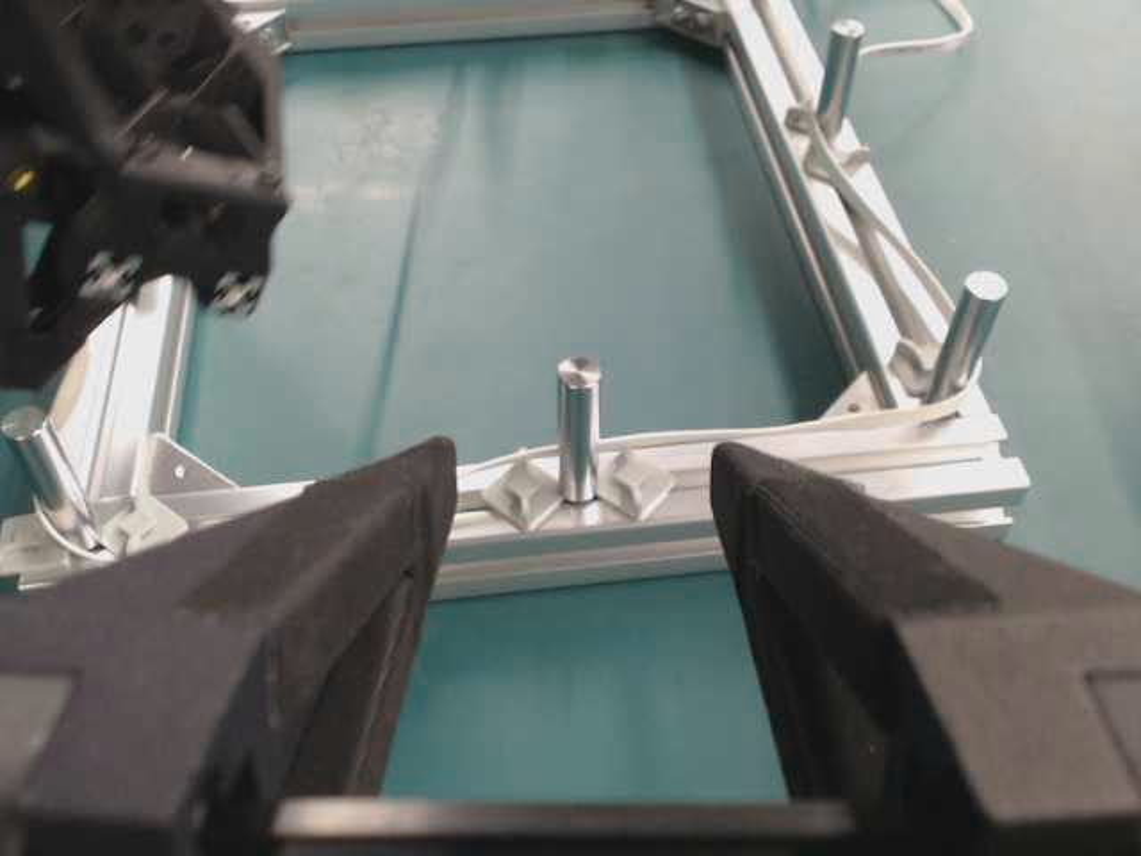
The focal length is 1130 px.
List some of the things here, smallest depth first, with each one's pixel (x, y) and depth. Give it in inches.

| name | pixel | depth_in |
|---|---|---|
| silver metal peg | [29, 432] | 11.6 |
| silver metal peg | [578, 377] | 12.2 |
| silver metal peg | [985, 293] | 12.9 |
| aluminum frame | [118, 423] | 14.7 |
| white cable | [70, 387] | 15.0 |
| silver metal peg | [845, 36] | 16.7 |
| white cable | [835, 172] | 17.7 |
| white cable | [965, 25] | 23.2 |

